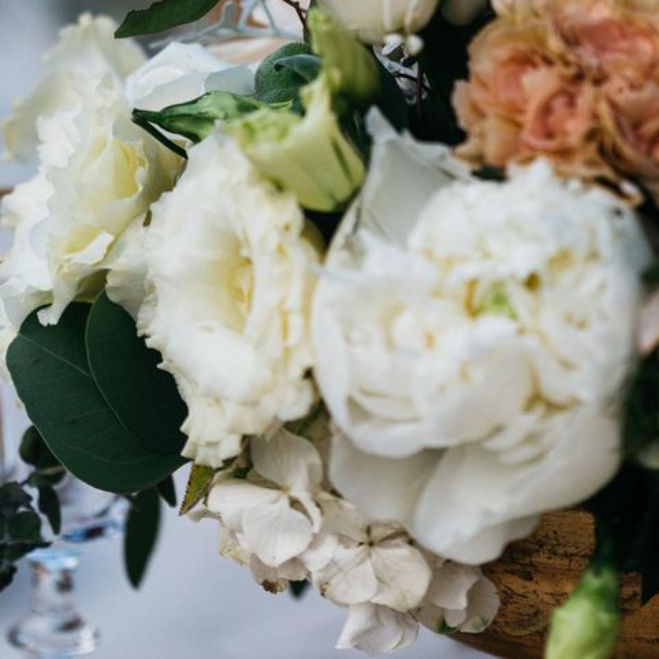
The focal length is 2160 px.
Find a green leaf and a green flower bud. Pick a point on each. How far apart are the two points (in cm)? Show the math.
Green leaf: at (79, 408), depth ~ 68.2 cm
Green flower bud: at (304, 151), depth ~ 58.9 cm
Difference across the image ~ 11.3 cm
Depth difference = 68.2 - 58.9 = 9.3 cm
Straight-line distance = sqrt(difference across the image**2 + depth difference**2) = sqrt(11.3**2 + 9.3**2) = 14.6 cm
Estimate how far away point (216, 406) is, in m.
0.609
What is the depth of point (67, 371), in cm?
68.7
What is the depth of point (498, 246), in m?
0.556
